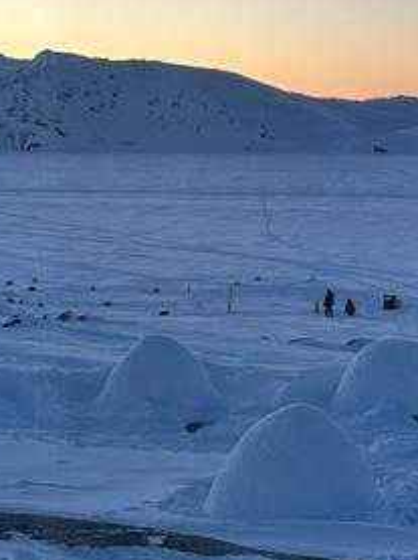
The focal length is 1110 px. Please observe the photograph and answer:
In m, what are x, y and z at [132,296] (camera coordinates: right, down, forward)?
(-1.96, 0.40, 29.14)

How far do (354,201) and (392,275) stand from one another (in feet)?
109

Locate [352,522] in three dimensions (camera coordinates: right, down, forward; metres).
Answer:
(1.48, 2.48, 11.63)

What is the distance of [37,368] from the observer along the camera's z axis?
19042 mm

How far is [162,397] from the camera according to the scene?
56.9 ft

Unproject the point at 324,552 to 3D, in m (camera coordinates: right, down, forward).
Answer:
(1.05, 2.45, 10.29)

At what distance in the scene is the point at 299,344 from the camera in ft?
73.3

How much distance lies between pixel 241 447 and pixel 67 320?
13.0m

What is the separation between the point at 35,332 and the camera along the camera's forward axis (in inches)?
918

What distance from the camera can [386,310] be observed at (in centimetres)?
2709

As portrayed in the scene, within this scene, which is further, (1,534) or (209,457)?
(209,457)

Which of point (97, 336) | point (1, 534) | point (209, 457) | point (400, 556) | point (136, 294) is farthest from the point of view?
point (136, 294)

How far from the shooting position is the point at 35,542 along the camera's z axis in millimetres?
7366

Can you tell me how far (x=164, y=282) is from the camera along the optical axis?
3173cm

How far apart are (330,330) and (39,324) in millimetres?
6202

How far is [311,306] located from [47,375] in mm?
10430

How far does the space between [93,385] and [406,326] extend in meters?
8.85

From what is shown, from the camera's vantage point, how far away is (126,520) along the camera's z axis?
11498 millimetres

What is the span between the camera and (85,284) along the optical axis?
31.1 meters

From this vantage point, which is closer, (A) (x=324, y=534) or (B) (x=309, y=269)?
(A) (x=324, y=534)

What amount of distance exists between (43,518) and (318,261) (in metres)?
28.2

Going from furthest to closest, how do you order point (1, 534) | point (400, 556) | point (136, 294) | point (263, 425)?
point (136, 294) > point (263, 425) > point (400, 556) > point (1, 534)

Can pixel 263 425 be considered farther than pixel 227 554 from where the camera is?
Yes
